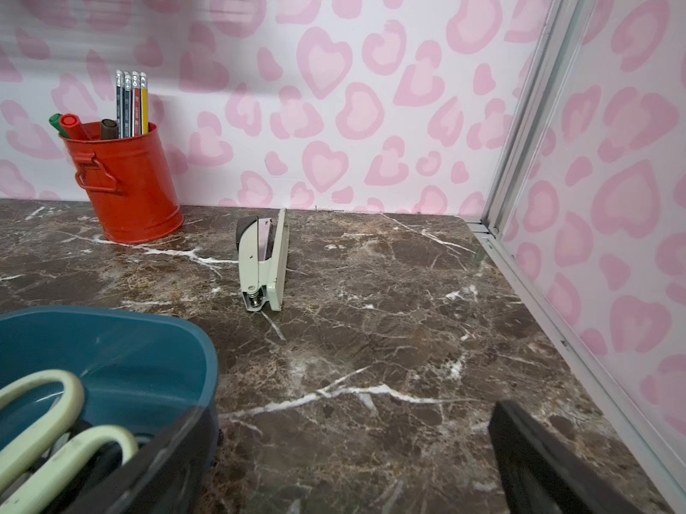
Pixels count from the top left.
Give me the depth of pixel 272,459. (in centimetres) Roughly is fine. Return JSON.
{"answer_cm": 18}

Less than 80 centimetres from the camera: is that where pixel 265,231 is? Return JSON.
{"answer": true}

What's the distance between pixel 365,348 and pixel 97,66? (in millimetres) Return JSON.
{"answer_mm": 491}

